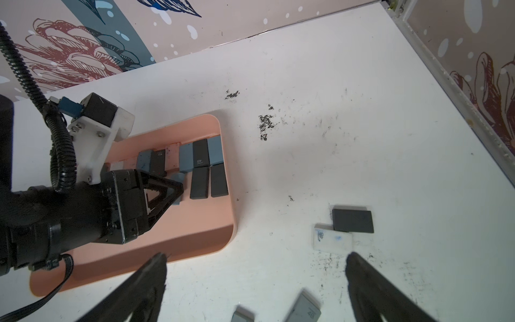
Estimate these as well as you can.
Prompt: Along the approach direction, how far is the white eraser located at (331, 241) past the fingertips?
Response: 9.4 cm

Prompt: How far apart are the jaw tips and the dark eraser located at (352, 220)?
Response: 18.0 cm

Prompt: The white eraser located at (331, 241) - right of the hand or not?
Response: Yes

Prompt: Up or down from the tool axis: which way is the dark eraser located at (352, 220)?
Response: Down

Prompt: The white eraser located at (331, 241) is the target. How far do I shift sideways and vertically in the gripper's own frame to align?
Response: 9.1 cm to the right, then 9.5 cm down

